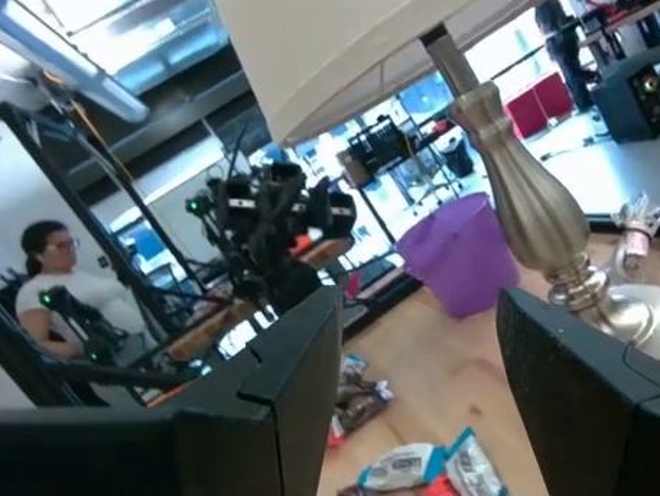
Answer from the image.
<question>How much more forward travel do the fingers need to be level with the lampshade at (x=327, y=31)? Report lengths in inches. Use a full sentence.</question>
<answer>To be level with the lampshade at (x=327, y=31), the gripper must still advance 5.7 in.</answer>
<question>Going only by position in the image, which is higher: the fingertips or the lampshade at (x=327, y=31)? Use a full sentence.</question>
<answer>In the image, the lampshade at (x=327, y=31) appears higher than the fingertips.</answer>
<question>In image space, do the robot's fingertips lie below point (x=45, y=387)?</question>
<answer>No.</answer>
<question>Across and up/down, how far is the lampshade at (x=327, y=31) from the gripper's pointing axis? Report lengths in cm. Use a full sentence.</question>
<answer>The sideways and vertical offset from the gripper's axis to the lampshade at (x=327, y=31) is 4.0 cm to the left and 6.7 cm up.</answer>
